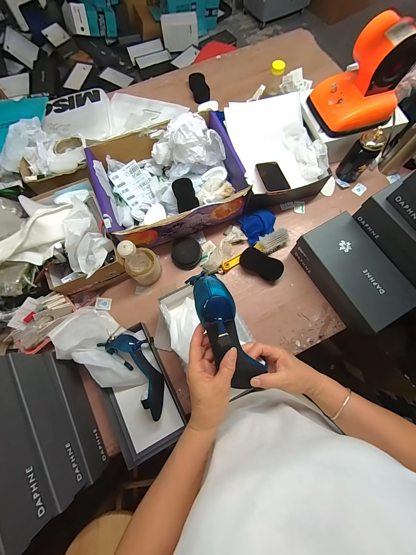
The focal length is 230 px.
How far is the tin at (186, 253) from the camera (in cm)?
69.7
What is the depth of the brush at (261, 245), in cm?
70.3
